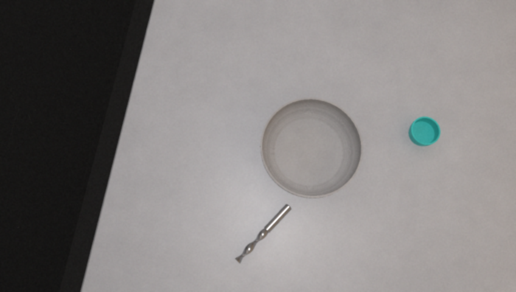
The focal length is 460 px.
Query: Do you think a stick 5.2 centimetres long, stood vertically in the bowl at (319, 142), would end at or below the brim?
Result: No
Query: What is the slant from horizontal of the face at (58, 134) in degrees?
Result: 90°
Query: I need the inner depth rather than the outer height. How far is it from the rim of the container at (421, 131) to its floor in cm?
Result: 1.1 centimetres
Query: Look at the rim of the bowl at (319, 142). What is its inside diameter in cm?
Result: 10.7 centimetres
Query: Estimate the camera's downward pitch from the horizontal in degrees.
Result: 77°
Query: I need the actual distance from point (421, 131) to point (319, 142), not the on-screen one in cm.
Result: 12.2 centimetres
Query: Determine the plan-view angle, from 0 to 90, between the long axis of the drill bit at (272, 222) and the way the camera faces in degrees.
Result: 39°
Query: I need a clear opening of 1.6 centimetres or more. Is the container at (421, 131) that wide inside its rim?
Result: Yes
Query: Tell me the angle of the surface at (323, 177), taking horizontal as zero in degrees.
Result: 0°
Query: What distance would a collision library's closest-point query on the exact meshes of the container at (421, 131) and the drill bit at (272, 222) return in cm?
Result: 16.0 centimetres
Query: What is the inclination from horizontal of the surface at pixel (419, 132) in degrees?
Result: 0°
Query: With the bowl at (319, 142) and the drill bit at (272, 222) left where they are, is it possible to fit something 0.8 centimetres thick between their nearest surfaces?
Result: Yes
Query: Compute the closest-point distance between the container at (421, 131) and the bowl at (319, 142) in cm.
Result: 6.5 centimetres
